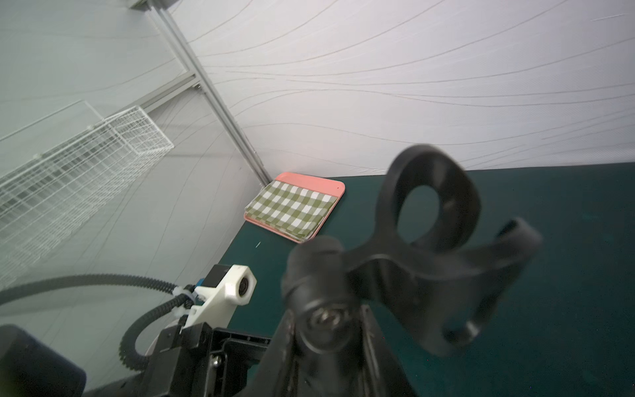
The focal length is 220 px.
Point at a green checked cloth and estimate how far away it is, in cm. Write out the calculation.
Location: (292, 208)
Edges: (278, 230), (298, 187)
Size in the image = √((298 − 278)² + (230 − 187)²) = 47 px
Actual size ≈ 15.4 cm
Distance = focal length × actual size / size in the image = 220 × 15.4 / 47 = 72.1 cm
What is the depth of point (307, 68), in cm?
53.7
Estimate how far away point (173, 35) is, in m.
0.57
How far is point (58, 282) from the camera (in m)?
0.42
